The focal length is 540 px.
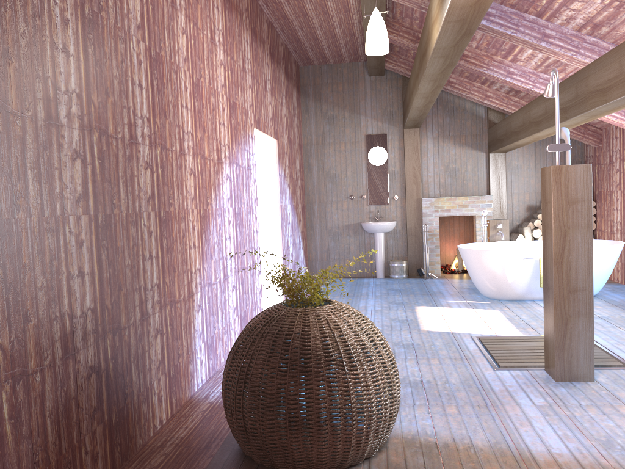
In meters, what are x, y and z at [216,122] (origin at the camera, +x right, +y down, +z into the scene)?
(-0.81, -0.94, 4.56)

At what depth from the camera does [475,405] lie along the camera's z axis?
3.37m

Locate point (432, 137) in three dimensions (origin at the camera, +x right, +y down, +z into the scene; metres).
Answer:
(2.00, -1.61, 9.03)

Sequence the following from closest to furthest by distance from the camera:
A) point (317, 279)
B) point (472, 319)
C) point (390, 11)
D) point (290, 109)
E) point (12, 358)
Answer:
point (12, 358), point (317, 279), point (472, 319), point (390, 11), point (290, 109)

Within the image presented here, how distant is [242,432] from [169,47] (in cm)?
249

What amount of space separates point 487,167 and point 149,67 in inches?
271

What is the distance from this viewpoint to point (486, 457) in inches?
106

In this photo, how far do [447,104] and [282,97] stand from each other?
299 centimetres

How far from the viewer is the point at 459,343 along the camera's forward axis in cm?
480

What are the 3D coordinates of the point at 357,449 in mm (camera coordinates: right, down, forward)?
(217, 1039, 2615)

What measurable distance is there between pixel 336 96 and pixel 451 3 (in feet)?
19.7

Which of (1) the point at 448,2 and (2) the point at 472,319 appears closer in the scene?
(1) the point at 448,2

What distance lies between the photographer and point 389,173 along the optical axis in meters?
9.15

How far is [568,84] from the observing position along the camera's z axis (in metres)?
5.13

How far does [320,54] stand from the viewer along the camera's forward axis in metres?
8.55

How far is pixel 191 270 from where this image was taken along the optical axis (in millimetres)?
3866

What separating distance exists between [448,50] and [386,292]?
403 cm

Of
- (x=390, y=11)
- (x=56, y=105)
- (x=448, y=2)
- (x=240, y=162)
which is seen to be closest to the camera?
(x=56, y=105)

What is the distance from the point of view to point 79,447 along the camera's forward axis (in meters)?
2.40

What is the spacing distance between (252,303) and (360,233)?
4.05 m

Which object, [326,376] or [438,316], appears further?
[438,316]

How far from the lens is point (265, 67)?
653cm

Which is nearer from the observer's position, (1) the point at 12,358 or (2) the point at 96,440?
(1) the point at 12,358
